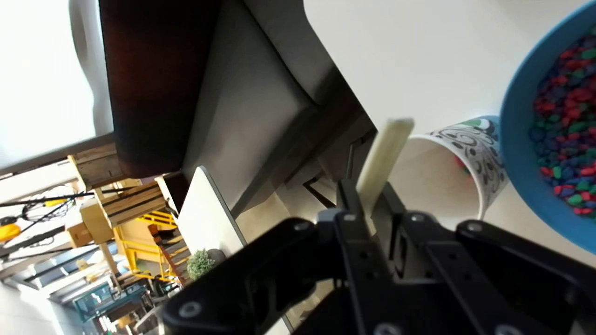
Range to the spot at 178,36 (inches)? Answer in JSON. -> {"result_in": 45.0}
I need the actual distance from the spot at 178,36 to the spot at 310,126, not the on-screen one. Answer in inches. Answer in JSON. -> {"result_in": 21.2}
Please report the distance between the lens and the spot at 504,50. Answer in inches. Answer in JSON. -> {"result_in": 11.4}
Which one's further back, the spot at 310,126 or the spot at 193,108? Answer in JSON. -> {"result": "spot at 193,108"}
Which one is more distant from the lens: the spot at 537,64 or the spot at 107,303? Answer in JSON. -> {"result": "spot at 107,303"}
